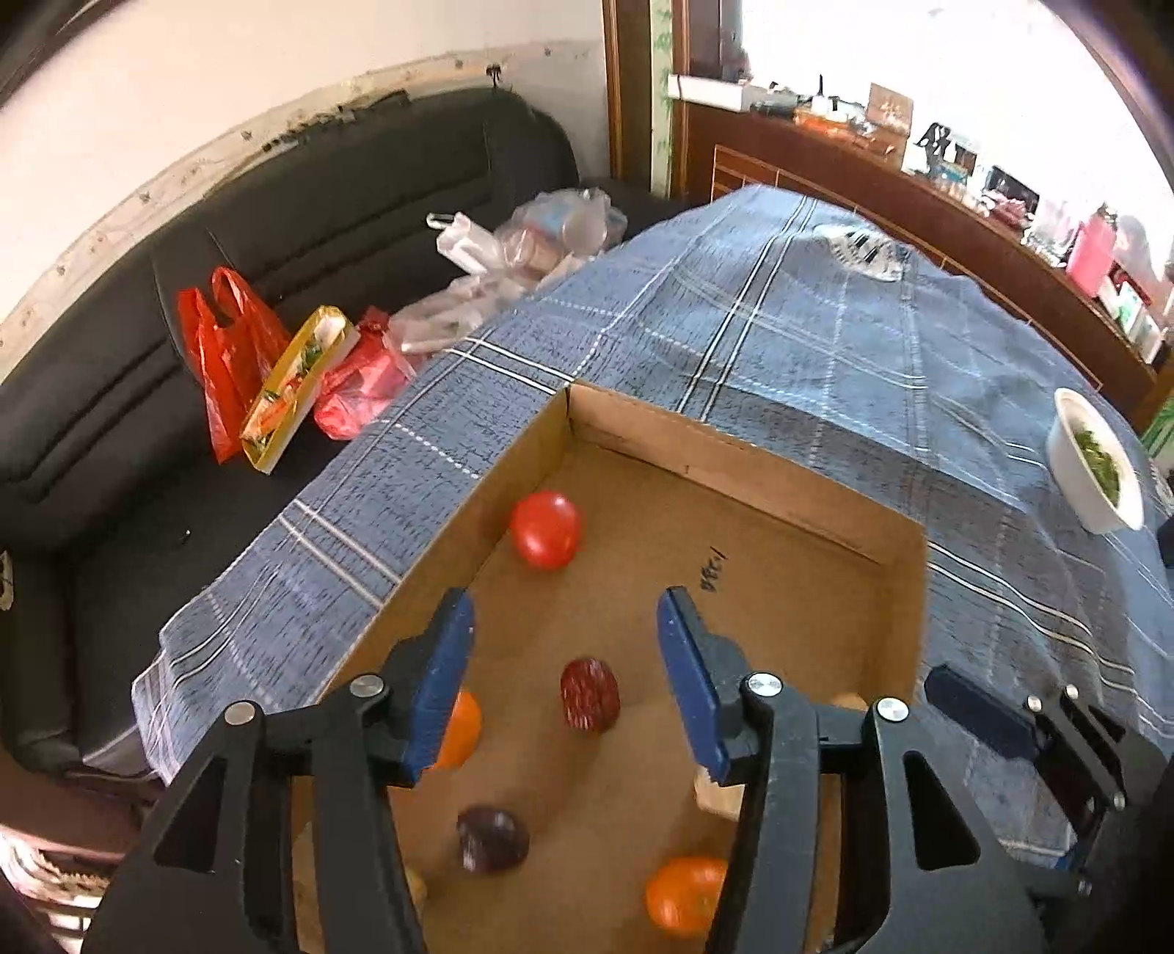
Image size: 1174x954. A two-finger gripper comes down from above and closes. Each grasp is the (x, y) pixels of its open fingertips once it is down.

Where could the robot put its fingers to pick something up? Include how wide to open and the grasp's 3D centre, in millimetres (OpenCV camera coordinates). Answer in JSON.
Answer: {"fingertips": [[504, 594], [589, 492]], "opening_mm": 65, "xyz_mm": [-7, 27, 206]}

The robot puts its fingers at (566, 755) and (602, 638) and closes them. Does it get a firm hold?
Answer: Yes

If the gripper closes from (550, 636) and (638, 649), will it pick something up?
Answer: No

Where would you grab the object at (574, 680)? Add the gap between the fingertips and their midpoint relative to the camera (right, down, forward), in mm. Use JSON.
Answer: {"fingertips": [[536, 696], [644, 695]], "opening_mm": 44, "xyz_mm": [10, 86, 166]}

